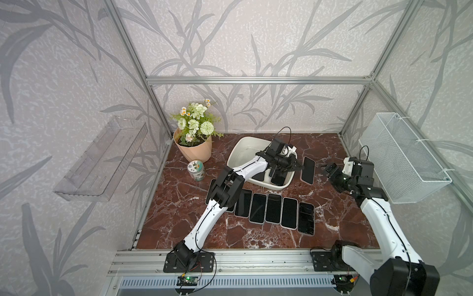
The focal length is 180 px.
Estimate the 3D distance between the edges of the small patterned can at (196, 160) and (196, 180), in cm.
10.8
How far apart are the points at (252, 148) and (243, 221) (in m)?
0.444
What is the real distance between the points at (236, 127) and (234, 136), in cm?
6.4
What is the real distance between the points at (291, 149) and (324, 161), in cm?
28.4
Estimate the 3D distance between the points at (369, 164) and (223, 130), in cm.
88.9
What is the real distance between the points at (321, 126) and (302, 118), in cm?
16.4
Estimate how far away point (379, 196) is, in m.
0.548
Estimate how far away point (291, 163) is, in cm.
85.7
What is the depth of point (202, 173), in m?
0.976
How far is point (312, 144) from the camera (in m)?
1.170
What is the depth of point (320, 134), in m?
1.234
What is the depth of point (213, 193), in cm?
66.2
